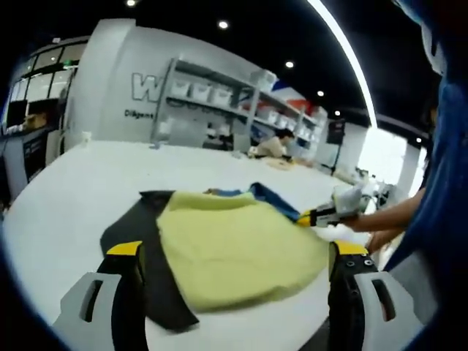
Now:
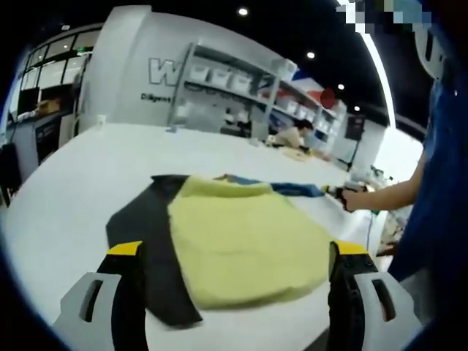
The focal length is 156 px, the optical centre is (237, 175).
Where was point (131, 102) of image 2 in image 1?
[115, 119]
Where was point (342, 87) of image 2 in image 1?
[322, 93]
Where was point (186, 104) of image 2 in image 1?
[168, 120]
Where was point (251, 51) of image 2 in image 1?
[231, 64]
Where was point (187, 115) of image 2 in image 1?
[169, 131]
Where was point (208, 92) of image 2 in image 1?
[190, 107]
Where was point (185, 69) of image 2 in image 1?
[166, 85]
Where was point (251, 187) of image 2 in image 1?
[236, 199]
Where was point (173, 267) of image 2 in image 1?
[167, 275]
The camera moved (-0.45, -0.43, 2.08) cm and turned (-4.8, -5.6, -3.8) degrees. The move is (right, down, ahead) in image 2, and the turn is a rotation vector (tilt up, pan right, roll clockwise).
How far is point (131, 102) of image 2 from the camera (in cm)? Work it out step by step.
In image 1: (115, 119)
Lens distortion: too large to triangulate
Depth ≈ 193.6 cm
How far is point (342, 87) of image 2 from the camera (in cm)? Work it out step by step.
In image 1: (322, 93)
Lens distortion: too large to triangulate
Depth ≈ 339.1 cm
